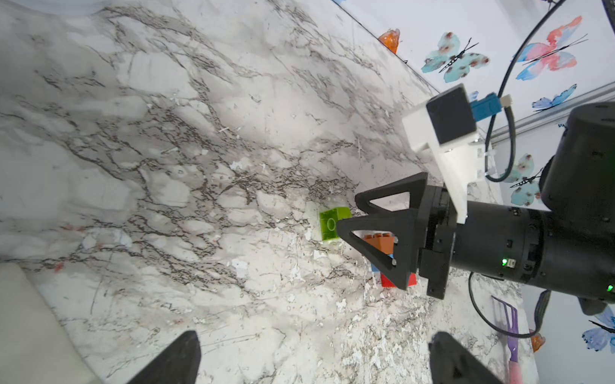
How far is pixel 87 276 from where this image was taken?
0.17 metres

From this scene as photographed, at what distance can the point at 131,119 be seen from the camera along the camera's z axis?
20.7 centimetres

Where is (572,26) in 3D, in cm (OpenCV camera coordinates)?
(51.5, -30.2, 48.6)

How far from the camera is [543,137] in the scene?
0.70m

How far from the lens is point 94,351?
0.16m

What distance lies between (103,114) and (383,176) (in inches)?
13.11

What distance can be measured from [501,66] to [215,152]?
25.77 inches

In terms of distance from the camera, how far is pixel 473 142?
0.17 m

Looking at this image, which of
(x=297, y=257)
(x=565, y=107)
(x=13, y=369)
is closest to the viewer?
(x=13, y=369)

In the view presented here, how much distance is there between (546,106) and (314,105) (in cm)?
73.1

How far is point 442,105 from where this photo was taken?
163 mm

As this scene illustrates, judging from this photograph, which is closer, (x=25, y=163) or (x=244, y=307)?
(x=25, y=163)

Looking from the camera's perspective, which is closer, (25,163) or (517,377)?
(25,163)

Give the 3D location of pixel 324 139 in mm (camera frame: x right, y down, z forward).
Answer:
(23, -63, 331)

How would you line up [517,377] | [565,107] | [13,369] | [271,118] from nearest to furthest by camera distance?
[13,369]
[271,118]
[517,377]
[565,107]

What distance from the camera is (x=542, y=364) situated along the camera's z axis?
0.63 m

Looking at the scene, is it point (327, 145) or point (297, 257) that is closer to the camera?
point (297, 257)

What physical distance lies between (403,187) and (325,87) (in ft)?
0.61

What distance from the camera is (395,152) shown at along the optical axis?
422 mm

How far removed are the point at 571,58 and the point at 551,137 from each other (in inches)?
8.30

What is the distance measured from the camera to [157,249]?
19.6 cm

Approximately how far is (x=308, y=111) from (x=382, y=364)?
0.30 metres

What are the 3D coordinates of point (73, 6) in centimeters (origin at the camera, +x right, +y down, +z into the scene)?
(-18.0, -13.4, 20.3)
